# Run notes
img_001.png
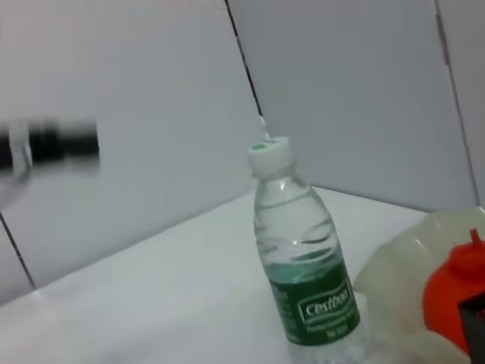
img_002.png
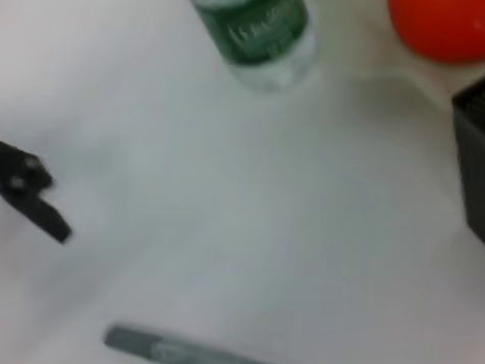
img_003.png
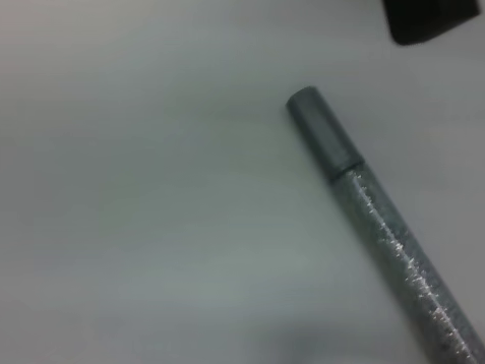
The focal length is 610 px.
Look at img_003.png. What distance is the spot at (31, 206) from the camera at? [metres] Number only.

0.210

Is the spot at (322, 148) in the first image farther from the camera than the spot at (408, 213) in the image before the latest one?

Yes.

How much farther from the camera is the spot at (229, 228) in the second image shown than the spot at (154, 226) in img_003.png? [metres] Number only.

0.146

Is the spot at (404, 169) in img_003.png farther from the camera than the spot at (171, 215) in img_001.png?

No.

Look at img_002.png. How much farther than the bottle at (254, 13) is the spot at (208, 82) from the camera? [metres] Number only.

0.085

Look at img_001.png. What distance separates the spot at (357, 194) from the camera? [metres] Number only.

0.811

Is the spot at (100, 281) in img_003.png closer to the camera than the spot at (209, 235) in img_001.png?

Yes.

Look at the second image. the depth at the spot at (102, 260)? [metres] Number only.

0.377

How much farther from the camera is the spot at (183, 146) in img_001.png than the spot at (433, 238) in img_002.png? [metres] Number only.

0.610

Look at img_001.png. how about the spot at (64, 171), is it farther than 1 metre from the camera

No.

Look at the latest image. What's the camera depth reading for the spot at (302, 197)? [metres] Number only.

0.215

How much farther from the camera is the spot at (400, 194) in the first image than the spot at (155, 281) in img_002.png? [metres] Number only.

0.369

